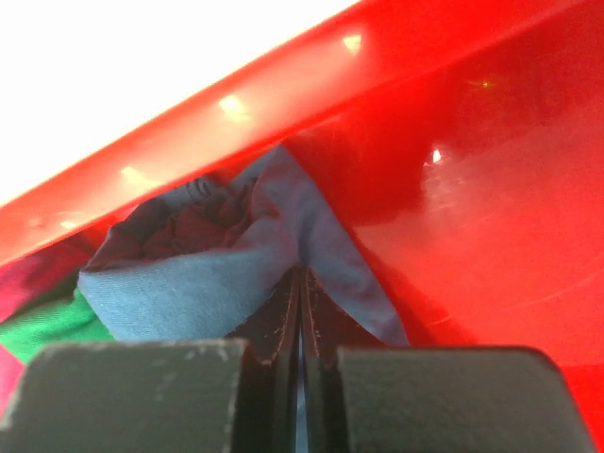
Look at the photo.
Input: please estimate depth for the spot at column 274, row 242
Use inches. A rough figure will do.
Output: The spot at column 274, row 242 appears at a camera distance of 5 inches.
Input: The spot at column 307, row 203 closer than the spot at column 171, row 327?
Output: No.
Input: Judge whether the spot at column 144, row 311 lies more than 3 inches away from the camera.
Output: Yes.
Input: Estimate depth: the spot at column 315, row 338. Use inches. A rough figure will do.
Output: Along the camera's viewing axis, the spot at column 315, row 338 is 3 inches out.
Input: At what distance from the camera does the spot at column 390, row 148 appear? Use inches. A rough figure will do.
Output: The spot at column 390, row 148 appears at a camera distance of 6 inches.
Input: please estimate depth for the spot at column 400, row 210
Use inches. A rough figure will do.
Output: In camera coordinates, the spot at column 400, row 210 has a depth of 6 inches.
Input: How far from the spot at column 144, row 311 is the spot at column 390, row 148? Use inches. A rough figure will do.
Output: In the real scene, the spot at column 390, row 148 and the spot at column 144, row 311 are separated by 4 inches, point to point.
